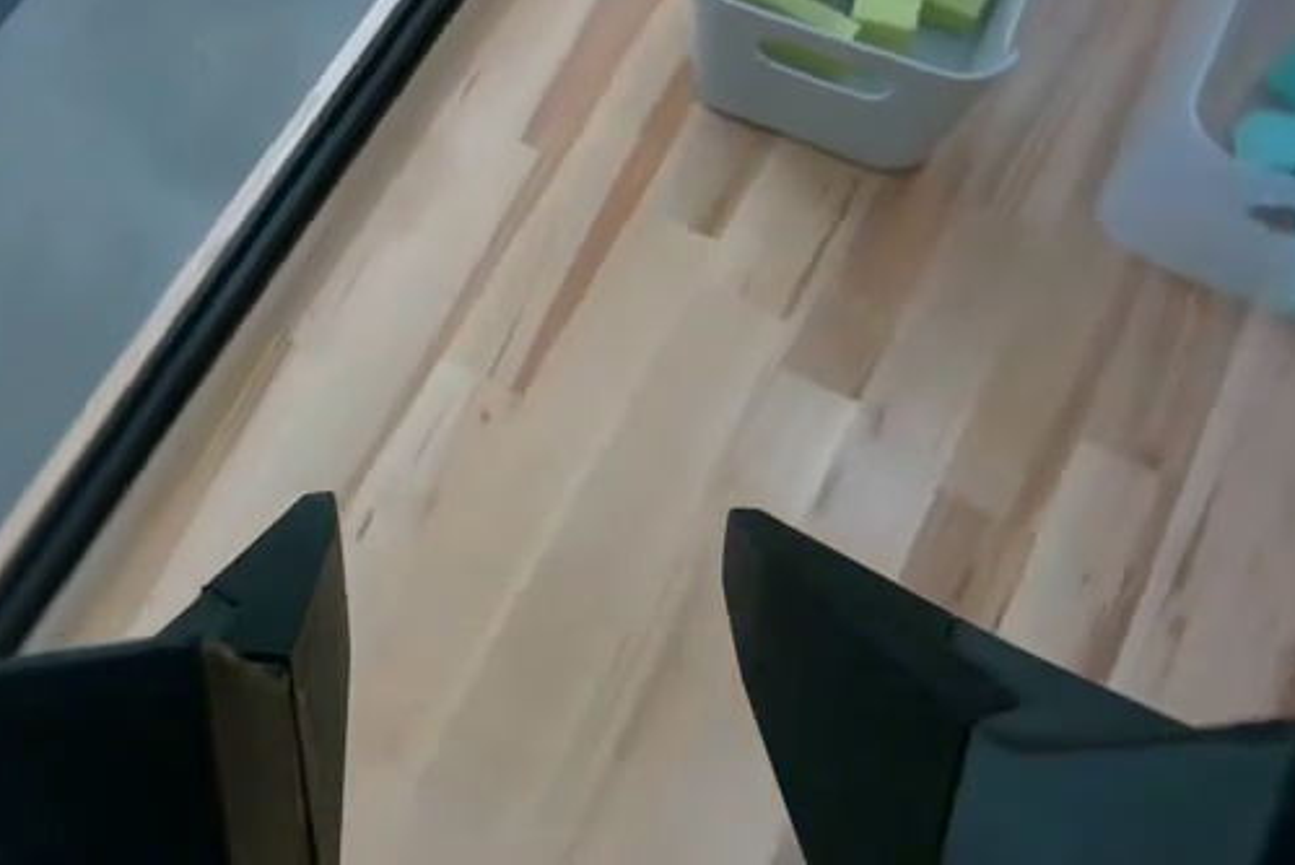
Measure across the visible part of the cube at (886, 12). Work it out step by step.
Actual span ≈ 2.9 cm
Edge pixels: (855, 6), (916, 18)
Apparent span = √((916 − 855)² + (18 − 6)²) = 62 px
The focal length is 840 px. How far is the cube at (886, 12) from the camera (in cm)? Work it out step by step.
Depth = focal length × actual span / apparent span = 840 × 2.9 / 62 = 39.3 cm
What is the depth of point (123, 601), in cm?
37.1
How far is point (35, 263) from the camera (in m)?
1.44
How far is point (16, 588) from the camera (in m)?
0.37
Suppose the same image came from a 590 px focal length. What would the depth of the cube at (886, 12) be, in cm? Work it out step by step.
Depth = focal length × actual span / apparent span = 590 × 2.9 / 62 = 27.6 cm
